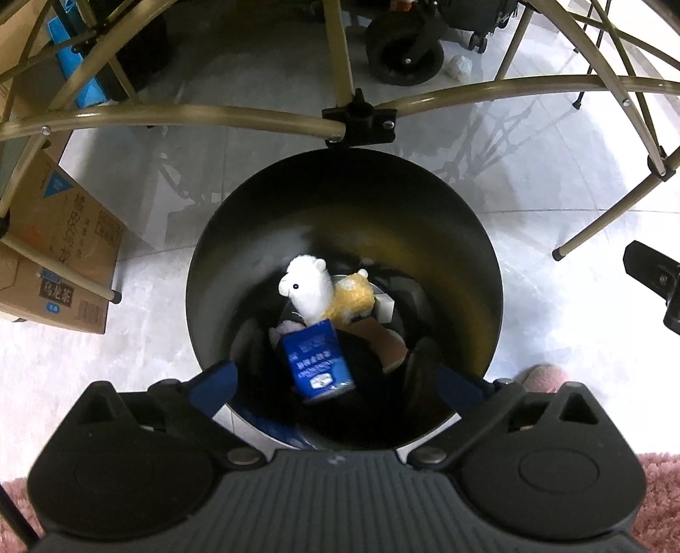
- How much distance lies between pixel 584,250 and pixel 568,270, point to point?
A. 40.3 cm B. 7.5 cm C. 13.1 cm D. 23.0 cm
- B.
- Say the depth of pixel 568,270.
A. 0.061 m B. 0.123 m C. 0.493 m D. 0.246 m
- C.
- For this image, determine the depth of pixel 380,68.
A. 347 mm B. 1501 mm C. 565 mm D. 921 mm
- C.
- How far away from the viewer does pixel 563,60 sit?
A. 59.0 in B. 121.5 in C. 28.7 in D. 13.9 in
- C.
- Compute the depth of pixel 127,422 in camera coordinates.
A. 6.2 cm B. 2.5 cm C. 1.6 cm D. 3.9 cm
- A.
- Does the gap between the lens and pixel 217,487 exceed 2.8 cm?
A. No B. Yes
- B.
